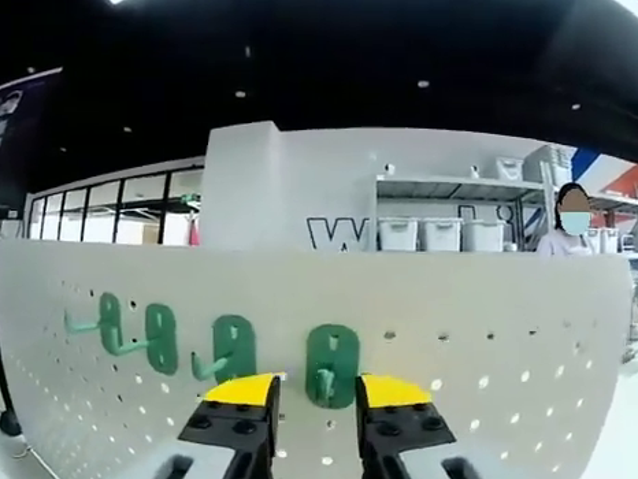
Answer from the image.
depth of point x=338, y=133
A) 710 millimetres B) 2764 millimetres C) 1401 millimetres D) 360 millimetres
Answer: B
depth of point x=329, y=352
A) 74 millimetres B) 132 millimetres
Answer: B
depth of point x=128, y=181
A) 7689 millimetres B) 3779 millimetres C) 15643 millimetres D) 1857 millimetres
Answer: B
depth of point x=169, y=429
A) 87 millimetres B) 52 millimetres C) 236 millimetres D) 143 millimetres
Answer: D
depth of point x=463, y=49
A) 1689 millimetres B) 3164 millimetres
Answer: A
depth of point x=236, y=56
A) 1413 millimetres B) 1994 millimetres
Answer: B
